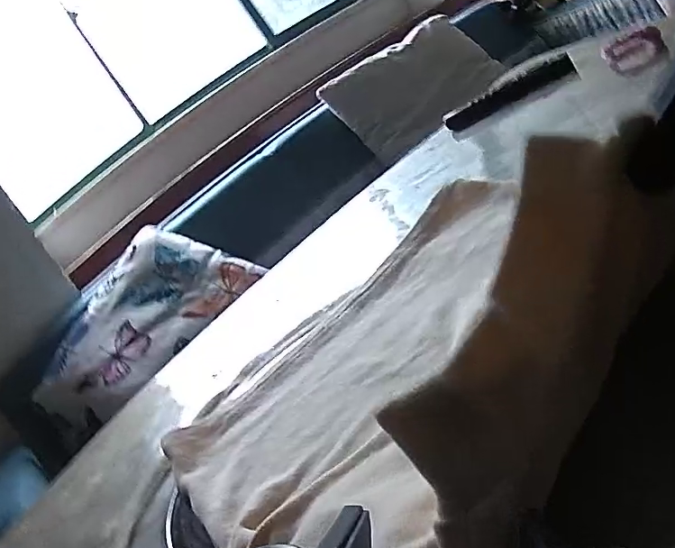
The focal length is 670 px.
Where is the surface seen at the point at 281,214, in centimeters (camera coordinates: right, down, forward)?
(-17.8, -19.0, 211.3)

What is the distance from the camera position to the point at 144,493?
1.368 ft

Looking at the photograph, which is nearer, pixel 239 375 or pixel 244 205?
pixel 239 375

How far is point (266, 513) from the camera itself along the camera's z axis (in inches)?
11.30

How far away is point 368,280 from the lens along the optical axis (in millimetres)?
471

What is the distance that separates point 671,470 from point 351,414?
0.593ft

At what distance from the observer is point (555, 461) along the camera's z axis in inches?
6.98

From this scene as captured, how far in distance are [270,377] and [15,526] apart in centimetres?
34.2

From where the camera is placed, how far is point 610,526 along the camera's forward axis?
165 mm

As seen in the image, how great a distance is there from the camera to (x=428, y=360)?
0.32m

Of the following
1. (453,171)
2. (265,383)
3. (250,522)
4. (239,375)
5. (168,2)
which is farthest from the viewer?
(168,2)

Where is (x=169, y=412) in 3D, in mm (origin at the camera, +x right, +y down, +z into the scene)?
(-137, 108, 522)

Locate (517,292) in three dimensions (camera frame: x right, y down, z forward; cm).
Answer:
(4.9, 0.5, 18.0)

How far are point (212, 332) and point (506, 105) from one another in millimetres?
400

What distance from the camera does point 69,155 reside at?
2.69m

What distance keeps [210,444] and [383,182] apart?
0.41 meters

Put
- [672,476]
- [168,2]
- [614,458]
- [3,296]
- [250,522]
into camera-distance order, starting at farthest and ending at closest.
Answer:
[168,2] > [3,296] > [250,522] > [614,458] > [672,476]

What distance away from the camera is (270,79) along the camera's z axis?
292.0 centimetres

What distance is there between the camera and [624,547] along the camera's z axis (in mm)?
156

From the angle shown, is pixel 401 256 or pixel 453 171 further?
pixel 453 171

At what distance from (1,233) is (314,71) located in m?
1.63

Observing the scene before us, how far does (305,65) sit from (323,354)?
2.77 m
